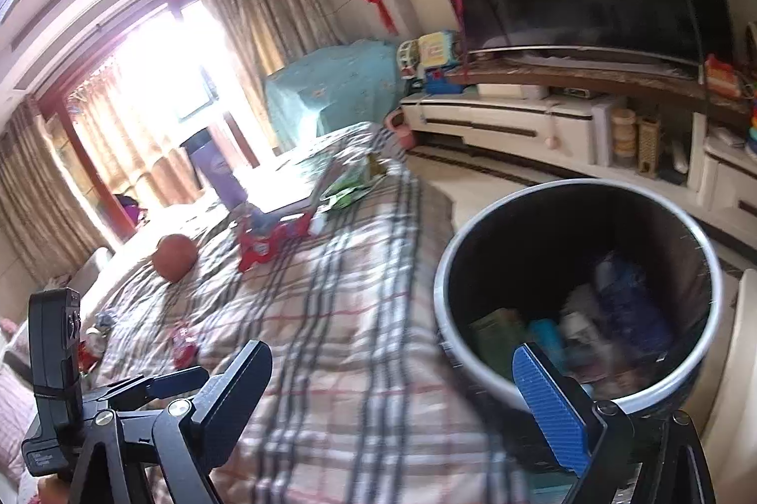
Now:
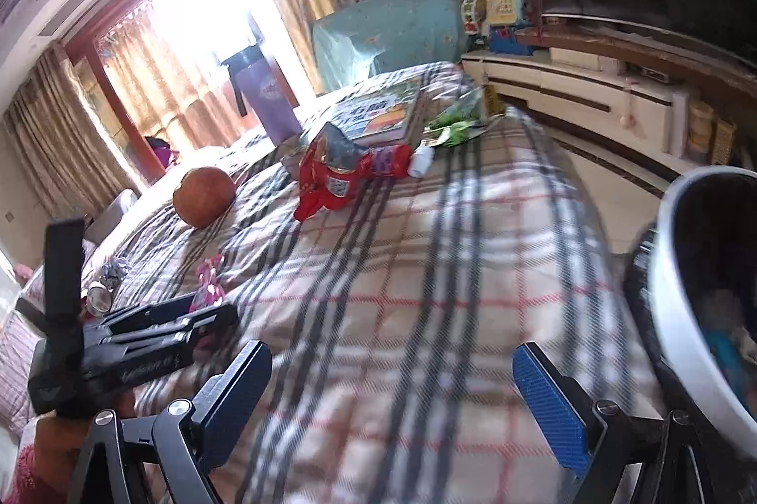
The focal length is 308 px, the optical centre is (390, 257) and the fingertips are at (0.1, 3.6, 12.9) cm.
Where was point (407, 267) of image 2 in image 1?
[296, 297]
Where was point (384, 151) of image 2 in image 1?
[293, 219]
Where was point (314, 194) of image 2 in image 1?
[248, 253]
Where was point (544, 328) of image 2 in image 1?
[363, 325]
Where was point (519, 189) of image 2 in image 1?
[371, 237]
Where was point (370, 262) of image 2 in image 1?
[279, 296]
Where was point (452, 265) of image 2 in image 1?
[320, 292]
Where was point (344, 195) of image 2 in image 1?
[266, 253]
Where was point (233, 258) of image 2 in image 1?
[199, 302]
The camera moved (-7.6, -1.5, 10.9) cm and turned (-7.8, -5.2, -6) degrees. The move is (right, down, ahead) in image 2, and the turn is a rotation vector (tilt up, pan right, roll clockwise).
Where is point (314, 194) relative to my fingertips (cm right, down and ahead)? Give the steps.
Match in image 1: (248, 253)
Lens distortion: too large to triangulate
Depth by eye: about 25.6 cm
Right of the camera: about -6.5 cm
Down from the camera: about -5.4 cm
Offset = (right, down, depth) - fingertips = (-6.5, -5.4, 25.6) - (0.1, 3.6, 12.9) = (-6.6, -9.0, 12.7) cm
If I closed now, would that point be between the fingertips? no
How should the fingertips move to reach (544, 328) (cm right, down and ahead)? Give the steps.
Match in image 1: (363, 325)
Lens distortion: too large to triangulate
Depth by eye: about 13.1 cm
Right of the camera: about 7.4 cm
Down from the camera: about 3.4 cm
Offset = (right, down, depth) - fingertips = (7.4, 3.4, 13.1) - (0.1, 3.6, 12.9) = (7.3, -0.2, 0.2) cm
If I closed now, would that point be between the fingertips? no
